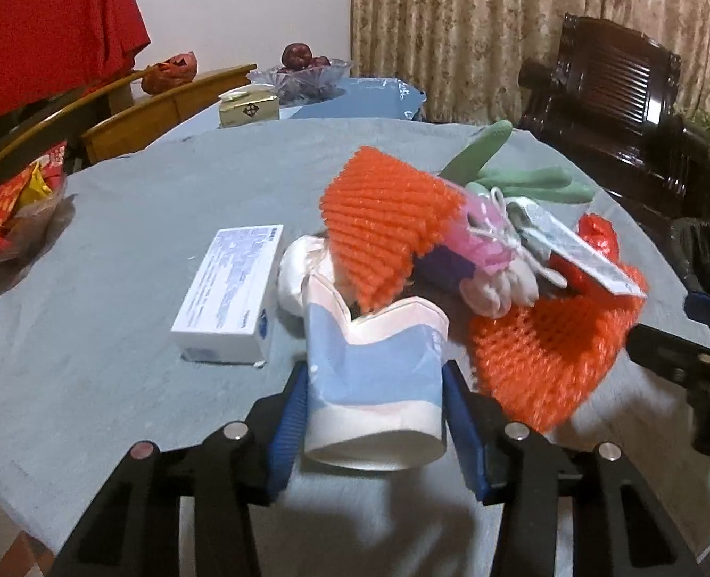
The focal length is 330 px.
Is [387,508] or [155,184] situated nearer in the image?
[387,508]

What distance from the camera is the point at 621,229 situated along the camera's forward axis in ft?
0.784

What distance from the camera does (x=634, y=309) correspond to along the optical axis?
134mm

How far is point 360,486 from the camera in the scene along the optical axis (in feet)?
0.439

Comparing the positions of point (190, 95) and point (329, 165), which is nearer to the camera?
point (329, 165)

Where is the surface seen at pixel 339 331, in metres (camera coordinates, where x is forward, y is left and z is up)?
(0.130, 0.006, -0.017)

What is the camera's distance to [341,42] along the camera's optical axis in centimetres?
197.6

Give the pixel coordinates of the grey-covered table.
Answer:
[82, 261]

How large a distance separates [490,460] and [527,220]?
0.177m

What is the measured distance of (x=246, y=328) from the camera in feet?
0.561

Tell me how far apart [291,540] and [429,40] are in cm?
245.1

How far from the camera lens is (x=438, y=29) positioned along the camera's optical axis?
161.5 cm

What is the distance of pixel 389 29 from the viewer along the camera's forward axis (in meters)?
1.801

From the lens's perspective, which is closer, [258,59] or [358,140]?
[358,140]

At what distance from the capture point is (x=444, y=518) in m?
0.118

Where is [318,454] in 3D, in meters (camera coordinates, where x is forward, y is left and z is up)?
(0.102, 0.013, -0.057)

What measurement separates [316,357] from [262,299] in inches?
3.48

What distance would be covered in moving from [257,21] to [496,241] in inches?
82.68

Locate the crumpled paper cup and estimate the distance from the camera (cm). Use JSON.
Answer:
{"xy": [375, 367], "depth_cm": 11.7}
